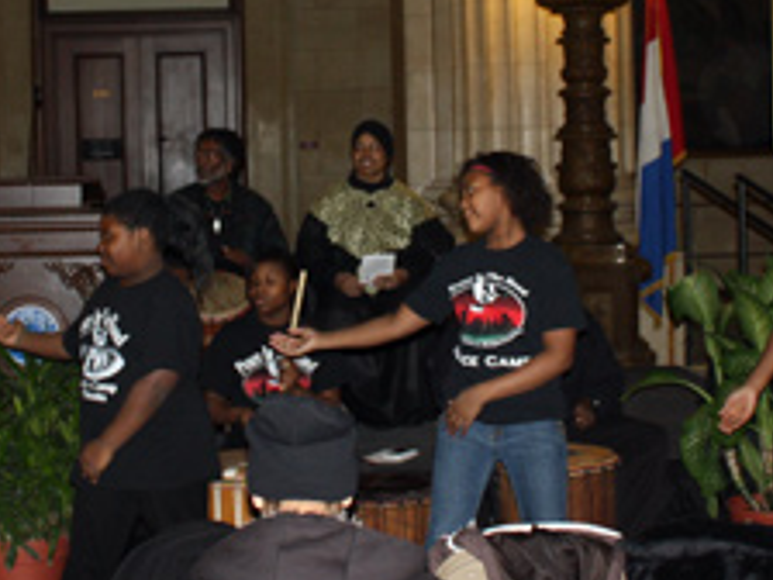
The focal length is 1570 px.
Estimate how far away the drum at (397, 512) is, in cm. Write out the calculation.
Edges: (356, 507), (429, 507)
True size ≈ 26.0 cm
Size in the image = 429 − 356 = 73 px
Distance from the camera = focal length × true size ÷ size in the image = 1570 × 26.0 ÷ 73 = 559.2 cm
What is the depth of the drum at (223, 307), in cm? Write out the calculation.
Edges: (212, 273), (212, 338)
True size ≈ 33.2 cm
Size in the image = 338 − 273 = 65 px
Distance from the camera = focal length × true size ÷ size in the image = 1570 × 33.2 ÷ 65 = 801.9 cm
